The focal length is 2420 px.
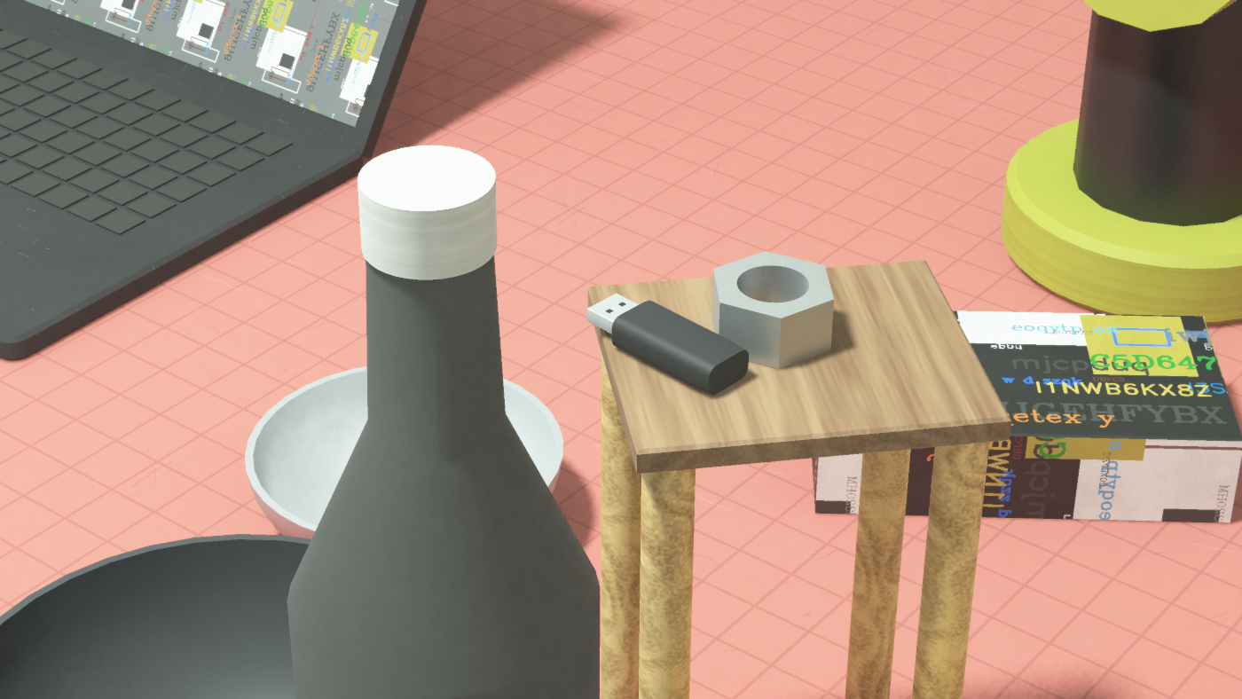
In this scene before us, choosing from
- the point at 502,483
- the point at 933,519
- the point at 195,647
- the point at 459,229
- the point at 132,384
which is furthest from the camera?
the point at 132,384

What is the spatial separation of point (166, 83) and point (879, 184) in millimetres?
361

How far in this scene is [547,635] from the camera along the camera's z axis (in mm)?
565

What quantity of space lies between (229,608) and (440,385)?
0.302 metres

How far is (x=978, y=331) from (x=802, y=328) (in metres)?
0.309

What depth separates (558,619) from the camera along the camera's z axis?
0.568 meters

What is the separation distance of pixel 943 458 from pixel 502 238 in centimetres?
47.2

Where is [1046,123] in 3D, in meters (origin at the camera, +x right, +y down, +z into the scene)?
(0.213, -0.113, 1.208)

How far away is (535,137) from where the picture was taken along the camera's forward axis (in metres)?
1.192

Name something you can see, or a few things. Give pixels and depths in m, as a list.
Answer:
- plug (672,343): 0.668 m

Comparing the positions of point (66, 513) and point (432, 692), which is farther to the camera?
point (66, 513)

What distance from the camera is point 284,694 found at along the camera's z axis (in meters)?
0.813

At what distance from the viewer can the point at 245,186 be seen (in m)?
1.123

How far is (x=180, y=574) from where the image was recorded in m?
0.808

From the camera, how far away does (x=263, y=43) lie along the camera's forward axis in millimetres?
1191

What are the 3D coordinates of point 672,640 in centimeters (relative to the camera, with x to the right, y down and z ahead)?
(1.5, 8.2, 68.1)

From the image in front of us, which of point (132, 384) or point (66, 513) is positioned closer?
point (66, 513)

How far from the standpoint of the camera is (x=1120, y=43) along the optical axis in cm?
102.3
